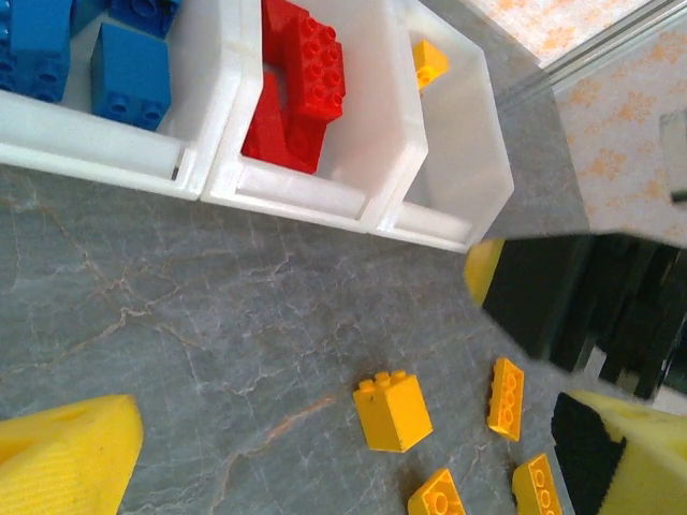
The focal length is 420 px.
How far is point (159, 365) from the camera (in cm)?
21.2
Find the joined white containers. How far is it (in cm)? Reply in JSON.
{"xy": [290, 193], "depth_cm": 24.3}
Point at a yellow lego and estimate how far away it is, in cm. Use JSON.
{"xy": [429, 62], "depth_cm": 33.7}
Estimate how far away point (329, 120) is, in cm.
28.7
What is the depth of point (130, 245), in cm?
21.9
